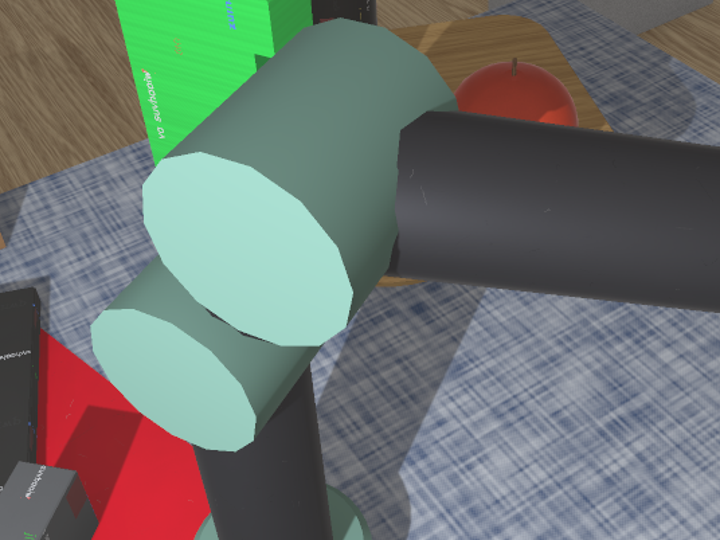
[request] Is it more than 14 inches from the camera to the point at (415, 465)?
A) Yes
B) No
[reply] A
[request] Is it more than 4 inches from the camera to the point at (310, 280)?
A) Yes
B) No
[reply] A
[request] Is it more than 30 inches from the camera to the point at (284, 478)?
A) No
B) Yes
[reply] A
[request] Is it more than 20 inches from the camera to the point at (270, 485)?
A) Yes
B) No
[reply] B
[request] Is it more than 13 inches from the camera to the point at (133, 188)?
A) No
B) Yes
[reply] B
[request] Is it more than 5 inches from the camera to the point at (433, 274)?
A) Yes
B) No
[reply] A
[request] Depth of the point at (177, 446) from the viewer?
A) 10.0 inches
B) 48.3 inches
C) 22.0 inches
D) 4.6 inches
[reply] C
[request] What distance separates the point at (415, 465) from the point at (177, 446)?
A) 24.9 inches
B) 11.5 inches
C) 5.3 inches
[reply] C
